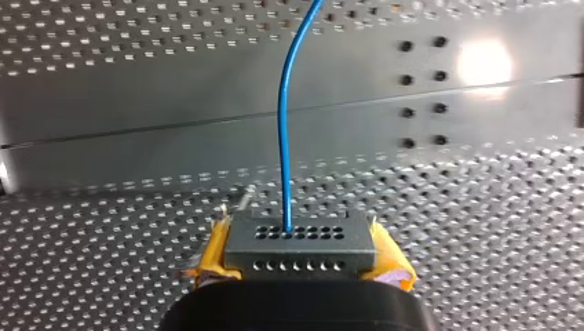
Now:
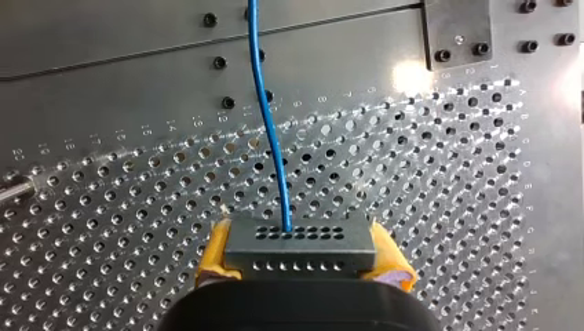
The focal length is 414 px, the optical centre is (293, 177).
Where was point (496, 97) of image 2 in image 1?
out of view
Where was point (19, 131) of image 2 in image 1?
[246, 155]
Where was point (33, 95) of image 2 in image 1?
[260, 129]
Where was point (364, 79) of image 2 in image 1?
[524, 130]
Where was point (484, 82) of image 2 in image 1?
out of view
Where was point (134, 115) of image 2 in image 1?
[333, 148]
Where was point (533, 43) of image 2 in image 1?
out of view
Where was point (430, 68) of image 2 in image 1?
[583, 125]
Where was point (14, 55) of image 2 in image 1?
[250, 99]
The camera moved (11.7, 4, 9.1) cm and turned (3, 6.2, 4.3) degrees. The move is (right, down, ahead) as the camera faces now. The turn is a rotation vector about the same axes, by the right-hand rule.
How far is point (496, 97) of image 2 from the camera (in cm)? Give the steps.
Same point in image 1: out of view, so can't triangulate
Depth by eye ≈ 33.8 cm
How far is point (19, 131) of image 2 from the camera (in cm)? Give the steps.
Same point in image 1: (246, 155)
Lens distortion: small
Corrected for the turn = (246, 155) rotated by (-3, -6.2, -4.3) degrees = (199, 182)
Parallax in x = 199 − 19 = 180 px
Pixels from centre = 199 − 293 = -94 px
Depth = (focal length × move right − pixels from centre × move ahead) / parallax = (414 × 11.7 − (-94) × 9.1) / 180 = (4843.8 − (-855.4)) / 180 = 5699.2 / 180 = 31.7 cm
